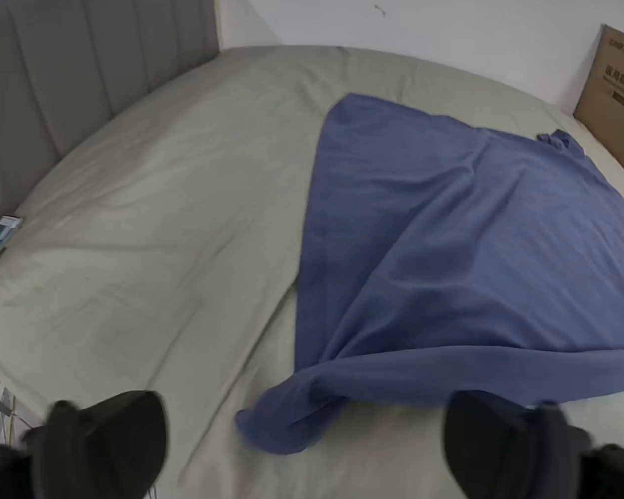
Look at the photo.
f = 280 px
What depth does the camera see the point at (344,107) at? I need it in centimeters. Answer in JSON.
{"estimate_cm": 43.3}
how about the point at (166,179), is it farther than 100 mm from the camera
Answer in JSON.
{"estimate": true}
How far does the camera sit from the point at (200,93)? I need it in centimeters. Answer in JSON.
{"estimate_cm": 50.0}
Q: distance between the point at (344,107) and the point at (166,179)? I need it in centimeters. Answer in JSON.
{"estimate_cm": 30.3}
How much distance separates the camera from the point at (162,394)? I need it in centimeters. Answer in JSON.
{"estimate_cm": 14.5}
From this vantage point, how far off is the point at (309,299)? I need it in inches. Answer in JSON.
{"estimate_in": 7.7}
